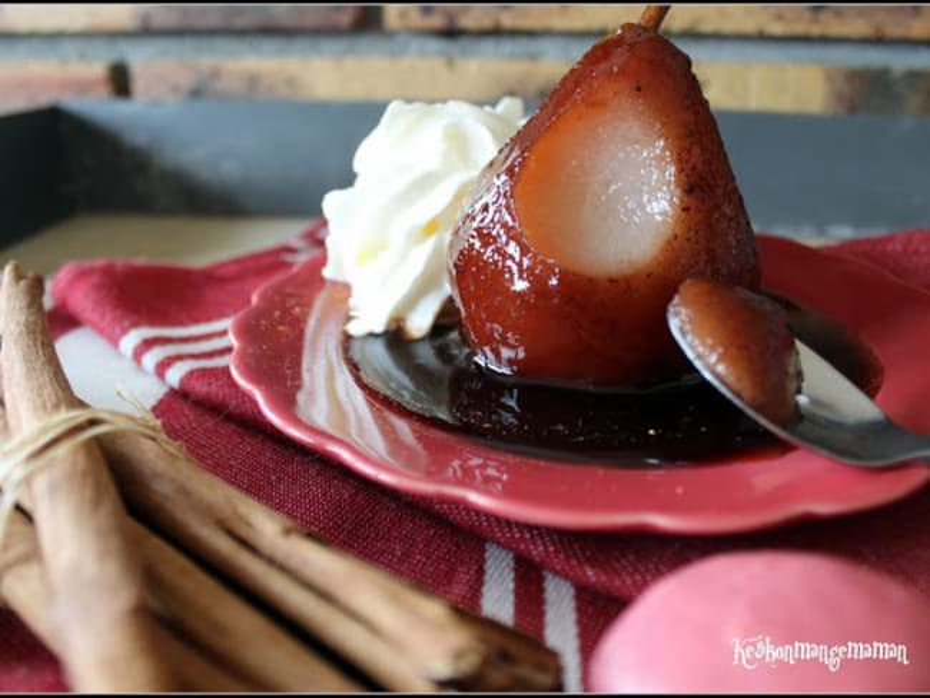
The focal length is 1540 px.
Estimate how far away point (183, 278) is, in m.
0.383
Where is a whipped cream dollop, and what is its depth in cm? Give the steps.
Position in the image: (408, 209)
Endpoints: (354, 335), (457, 100)
Apparent span = √((457 − 354)² + (335 − 100)²) = 257 px
Actual span ≈ 5.7 cm
Depth = focal length × actual span ÷ apparent span = 1540 × 5.7 ÷ 257 = 34.2 cm
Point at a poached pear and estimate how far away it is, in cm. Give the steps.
Position in the image: (600, 222)
Endpoints: (525, 376), (680, 50)
Apparent span = √((680 − 525)² + (376 − 50)²) = 361 px
Actual span ≈ 6.8 cm
Depth = focal length × actual span ÷ apparent span = 1540 × 6.8 ÷ 361 = 29.0 cm
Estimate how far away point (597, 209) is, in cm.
28.9
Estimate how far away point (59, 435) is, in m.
0.249
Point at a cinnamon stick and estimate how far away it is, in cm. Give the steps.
Position in the image: (326, 584)
Endpoints: (99, 438), (554, 687)
Apparent span = √((554 − 99)² + (687 − 438)²) = 519 px
Actual span ≈ 7.6 cm
Depth = focal length × actual span ÷ apparent span = 1540 × 7.6 ÷ 519 = 22.6 cm
